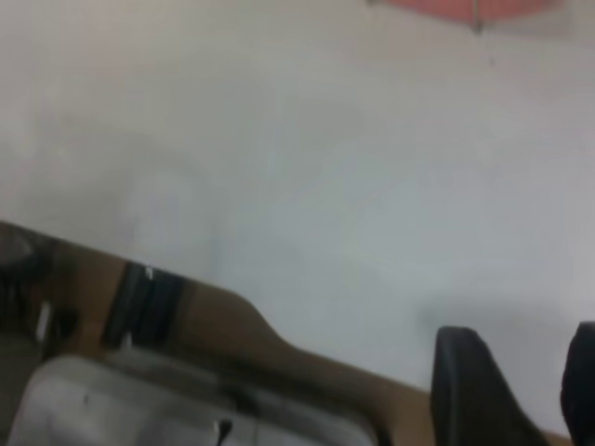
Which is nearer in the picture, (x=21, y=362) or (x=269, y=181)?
(x=269, y=181)

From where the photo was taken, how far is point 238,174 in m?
0.439

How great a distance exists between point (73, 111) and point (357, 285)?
27.1 centimetres

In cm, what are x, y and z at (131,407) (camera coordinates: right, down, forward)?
(-21.9, 24.4, 77.3)

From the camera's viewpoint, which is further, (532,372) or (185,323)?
(185,323)

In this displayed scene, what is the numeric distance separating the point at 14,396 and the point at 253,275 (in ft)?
3.014

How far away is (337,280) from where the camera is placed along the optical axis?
41.6cm

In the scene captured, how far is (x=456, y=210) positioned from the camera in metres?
0.408

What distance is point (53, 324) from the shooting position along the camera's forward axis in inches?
50.52

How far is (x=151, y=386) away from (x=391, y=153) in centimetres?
53.8

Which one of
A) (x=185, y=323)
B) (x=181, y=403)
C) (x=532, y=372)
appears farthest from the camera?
(x=185, y=323)

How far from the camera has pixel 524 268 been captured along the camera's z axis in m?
0.396

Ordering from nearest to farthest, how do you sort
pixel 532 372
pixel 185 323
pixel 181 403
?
pixel 532 372 < pixel 181 403 < pixel 185 323

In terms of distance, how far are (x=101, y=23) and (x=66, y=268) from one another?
937 millimetres

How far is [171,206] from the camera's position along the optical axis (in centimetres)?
44.5

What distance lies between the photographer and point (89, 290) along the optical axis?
1285 mm

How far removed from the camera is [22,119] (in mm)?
475

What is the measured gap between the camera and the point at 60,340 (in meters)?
1.278

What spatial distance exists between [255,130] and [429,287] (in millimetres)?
178

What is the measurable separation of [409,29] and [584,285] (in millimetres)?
222

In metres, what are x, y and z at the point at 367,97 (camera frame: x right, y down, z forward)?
(0.057, -0.099, 0.428)

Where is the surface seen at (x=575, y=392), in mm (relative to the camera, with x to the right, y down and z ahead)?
(60, 35, 121)
